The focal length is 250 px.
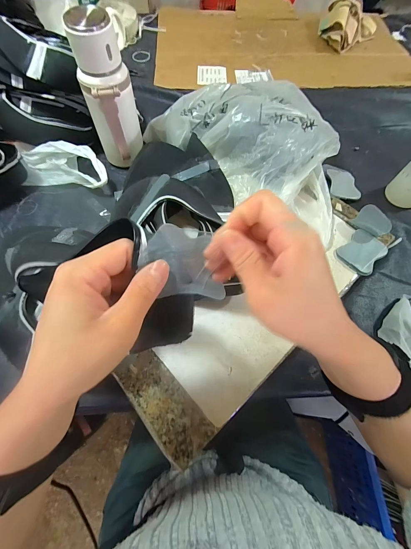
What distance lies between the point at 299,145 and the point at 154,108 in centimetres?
38.1

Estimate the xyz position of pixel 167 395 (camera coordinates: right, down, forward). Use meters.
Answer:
(-0.049, 0.155, 0.320)

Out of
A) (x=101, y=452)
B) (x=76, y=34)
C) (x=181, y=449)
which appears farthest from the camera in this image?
(x=101, y=452)

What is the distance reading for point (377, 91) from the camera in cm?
62.9

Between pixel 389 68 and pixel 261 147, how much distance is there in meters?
0.624

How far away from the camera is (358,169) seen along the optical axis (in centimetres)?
52.2

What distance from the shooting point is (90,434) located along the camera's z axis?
89.9 cm

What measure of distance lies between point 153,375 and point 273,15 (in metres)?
1.142

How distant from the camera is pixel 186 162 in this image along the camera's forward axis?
0.435 metres

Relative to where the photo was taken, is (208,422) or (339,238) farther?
(339,238)

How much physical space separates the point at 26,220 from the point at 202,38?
2.488 feet

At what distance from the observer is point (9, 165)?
0.429 meters

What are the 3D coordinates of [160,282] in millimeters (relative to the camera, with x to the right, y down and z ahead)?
(-33, 6, 180)

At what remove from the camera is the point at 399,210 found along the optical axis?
480 millimetres

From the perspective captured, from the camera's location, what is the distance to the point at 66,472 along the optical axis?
0.833m

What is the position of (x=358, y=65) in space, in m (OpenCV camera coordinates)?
(0.429, -0.587, 0.700)

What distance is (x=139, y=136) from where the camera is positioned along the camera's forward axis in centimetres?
49.0

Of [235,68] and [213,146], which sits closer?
[213,146]

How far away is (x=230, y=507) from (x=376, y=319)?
1.069 feet

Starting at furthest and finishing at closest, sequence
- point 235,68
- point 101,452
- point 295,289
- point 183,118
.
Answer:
point 101,452
point 235,68
point 183,118
point 295,289

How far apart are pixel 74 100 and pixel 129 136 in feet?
0.442

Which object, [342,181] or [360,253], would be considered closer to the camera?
[360,253]

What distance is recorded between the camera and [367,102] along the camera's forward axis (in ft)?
1.990
